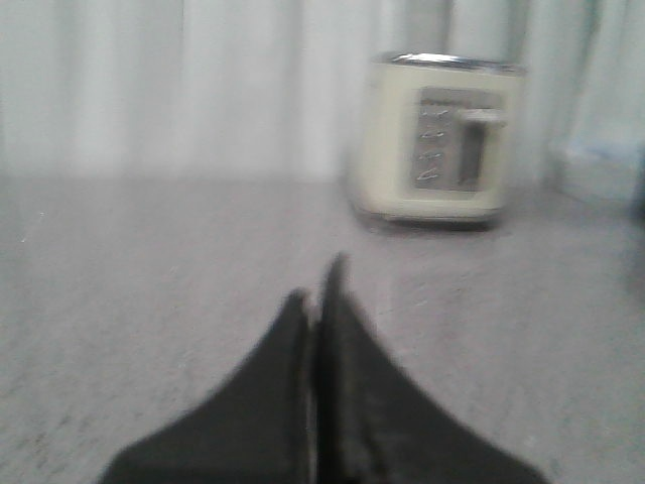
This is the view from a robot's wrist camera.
What is the depth value of the point at 427,412? Answer in mm. Leave out the unit.
Answer:
68
How far would I have to move to get from the point at 241,307 to the point at 534,306 in a straight line? Answer in mm. Leave out the unit.
Answer:
224
Along the viewing direction, how far away is the point at 379,428? Answer in mm. Leave out the unit.
Answer:
63
Judging from the image, how far is the point at 389,37 from the point at 427,412? Answer in mm. Leave out the unit.
Answer:
721
From the camera's viewpoint, is the point at 389,37 closer in than the point at 534,306? Reply YES or NO.
Answer:
NO
Is the point at 426,371 or is the point at 482,264 the farther one from the camera?
Answer:
point at 482,264
